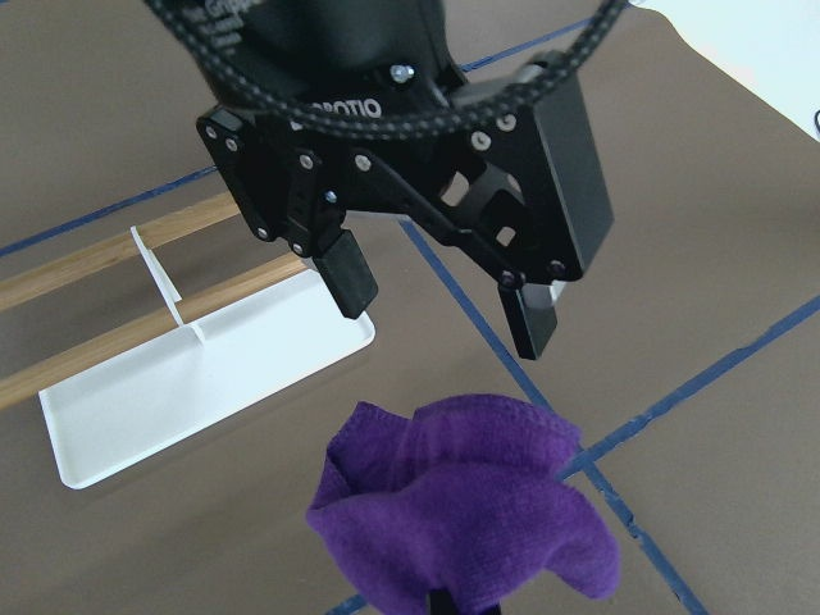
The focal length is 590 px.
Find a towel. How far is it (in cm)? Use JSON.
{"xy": [461, 519], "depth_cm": 14.3}
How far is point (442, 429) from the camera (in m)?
0.163
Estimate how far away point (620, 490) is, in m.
0.410
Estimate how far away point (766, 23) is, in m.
0.751
